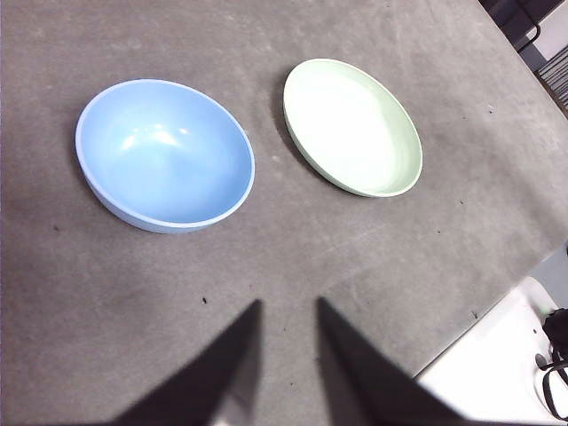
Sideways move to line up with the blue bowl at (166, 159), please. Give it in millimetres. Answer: Left by 111 mm
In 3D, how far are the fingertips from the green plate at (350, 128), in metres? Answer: 0.420 m
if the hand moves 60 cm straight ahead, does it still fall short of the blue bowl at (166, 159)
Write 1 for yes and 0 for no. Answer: 0
